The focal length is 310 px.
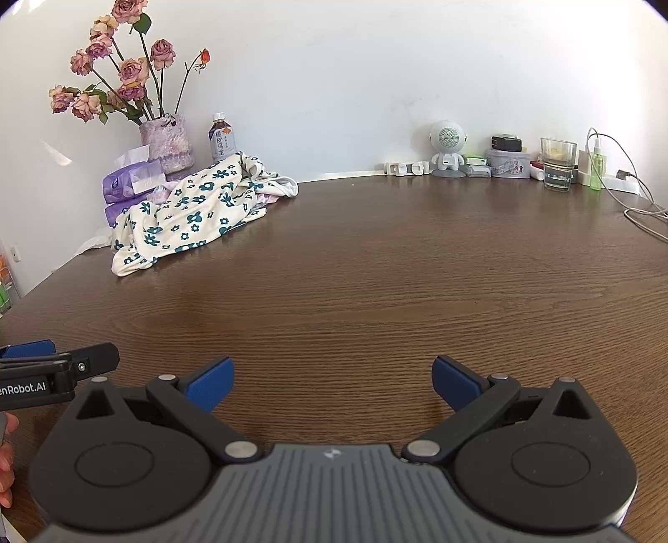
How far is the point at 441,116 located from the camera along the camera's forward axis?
0.646m

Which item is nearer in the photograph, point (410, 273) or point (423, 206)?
point (410, 273)

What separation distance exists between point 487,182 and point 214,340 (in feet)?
1.976

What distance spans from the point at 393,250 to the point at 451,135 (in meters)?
0.452

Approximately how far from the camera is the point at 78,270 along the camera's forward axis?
1.382ft

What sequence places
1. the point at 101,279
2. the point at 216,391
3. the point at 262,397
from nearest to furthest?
the point at 216,391 < the point at 262,397 < the point at 101,279

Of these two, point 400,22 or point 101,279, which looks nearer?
point 101,279

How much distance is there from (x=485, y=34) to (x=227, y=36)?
64.8 centimetres

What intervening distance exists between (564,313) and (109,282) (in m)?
0.511

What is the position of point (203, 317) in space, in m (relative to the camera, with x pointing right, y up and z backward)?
(-0.112, -0.030, -0.247)

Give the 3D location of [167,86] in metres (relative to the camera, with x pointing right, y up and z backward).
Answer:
(-0.461, 0.538, -0.639)

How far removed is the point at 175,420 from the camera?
0.064 meters

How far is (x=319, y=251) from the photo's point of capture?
0.340 meters

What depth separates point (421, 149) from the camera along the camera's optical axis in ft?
2.271

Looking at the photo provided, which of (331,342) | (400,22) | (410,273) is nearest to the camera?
(331,342)

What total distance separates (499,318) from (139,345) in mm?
281

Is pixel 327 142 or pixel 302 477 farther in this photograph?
pixel 327 142

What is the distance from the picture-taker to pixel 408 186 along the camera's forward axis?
0.583 m

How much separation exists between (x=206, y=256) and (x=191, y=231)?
0.277 ft

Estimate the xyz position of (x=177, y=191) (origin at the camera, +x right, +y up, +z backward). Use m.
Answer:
(-0.287, 0.166, -0.499)

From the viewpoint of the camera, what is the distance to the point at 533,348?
16.7 centimetres

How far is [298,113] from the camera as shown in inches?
26.56

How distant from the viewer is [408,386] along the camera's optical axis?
16.1 cm
